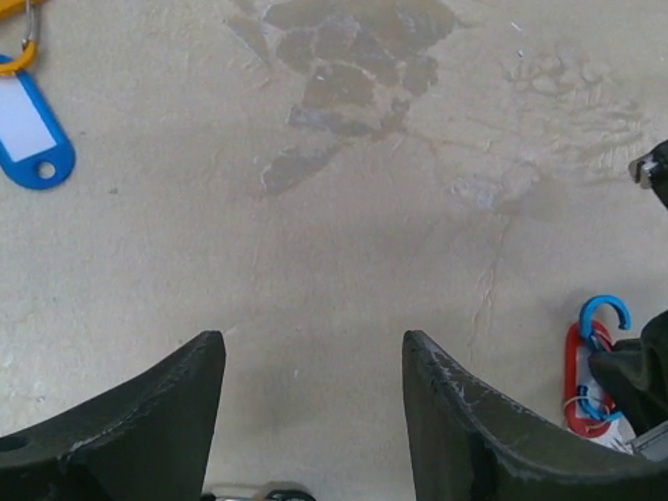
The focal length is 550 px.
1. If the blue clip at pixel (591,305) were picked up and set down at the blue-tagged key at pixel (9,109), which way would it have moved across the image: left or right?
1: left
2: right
1
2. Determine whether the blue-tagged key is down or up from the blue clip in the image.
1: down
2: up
2
